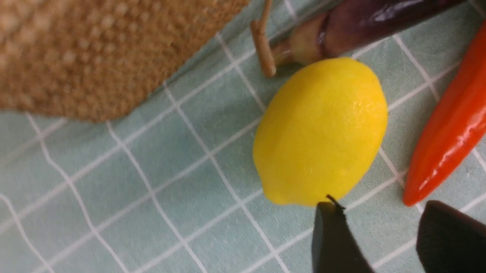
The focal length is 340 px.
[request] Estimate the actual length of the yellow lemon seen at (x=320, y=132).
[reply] around 3.3 inches
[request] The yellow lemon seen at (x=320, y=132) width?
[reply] around 2.3 inches
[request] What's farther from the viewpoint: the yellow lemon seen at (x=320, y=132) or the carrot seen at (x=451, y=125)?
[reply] the carrot
